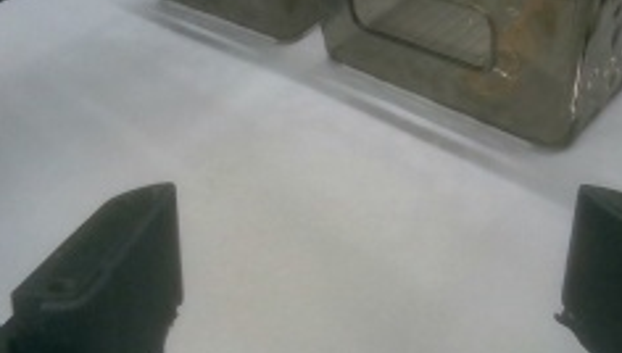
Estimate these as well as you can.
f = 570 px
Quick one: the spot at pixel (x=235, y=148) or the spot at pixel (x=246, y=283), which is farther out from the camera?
The spot at pixel (x=235, y=148)
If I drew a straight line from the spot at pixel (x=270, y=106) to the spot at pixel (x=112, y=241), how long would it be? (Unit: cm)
24.0 centimeters
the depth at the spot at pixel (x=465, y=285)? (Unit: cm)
21.1 centimeters
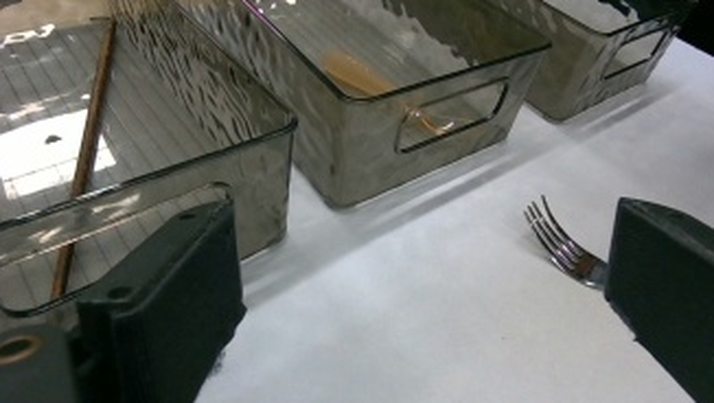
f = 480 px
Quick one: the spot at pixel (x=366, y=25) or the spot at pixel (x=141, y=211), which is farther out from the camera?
The spot at pixel (x=366, y=25)
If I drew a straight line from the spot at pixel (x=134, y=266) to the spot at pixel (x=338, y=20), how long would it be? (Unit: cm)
38.4 centimeters
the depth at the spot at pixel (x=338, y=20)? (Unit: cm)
41.8 centimeters
